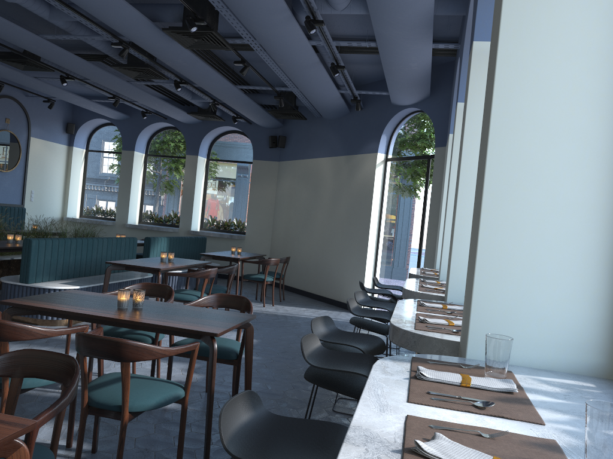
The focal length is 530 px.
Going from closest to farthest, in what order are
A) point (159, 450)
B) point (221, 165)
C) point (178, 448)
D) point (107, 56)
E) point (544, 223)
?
point (544, 223)
point (178, 448)
point (159, 450)
point (107, 56)
point (221, 165)

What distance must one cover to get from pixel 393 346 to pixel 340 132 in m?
4.52

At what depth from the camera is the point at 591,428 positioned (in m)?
0.98

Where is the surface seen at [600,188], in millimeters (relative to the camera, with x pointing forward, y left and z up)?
(1779, -986, 137)

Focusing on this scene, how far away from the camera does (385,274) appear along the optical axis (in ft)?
28.4

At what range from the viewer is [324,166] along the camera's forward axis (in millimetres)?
10017

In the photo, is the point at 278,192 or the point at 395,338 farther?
the point at 278,192

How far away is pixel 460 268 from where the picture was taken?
3405 mm

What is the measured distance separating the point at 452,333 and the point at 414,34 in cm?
387

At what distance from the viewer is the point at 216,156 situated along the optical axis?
40.6 feet

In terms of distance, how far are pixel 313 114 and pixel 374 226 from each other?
106 inches

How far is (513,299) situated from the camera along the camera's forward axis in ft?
6.02

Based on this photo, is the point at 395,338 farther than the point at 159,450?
No

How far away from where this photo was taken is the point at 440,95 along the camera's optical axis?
7651 mm

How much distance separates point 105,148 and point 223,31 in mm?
6940

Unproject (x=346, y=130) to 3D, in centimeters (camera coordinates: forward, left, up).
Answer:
(951, -72, 178)

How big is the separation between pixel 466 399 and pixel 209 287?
5642 mm

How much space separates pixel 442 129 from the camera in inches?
298

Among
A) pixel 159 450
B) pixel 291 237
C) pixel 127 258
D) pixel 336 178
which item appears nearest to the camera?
pixel 159 450

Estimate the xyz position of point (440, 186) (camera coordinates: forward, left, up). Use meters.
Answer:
(7.51, -1.90, 0.61)

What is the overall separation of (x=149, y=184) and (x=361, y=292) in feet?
30.0

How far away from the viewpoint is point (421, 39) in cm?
545

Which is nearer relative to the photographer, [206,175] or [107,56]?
[107,56]
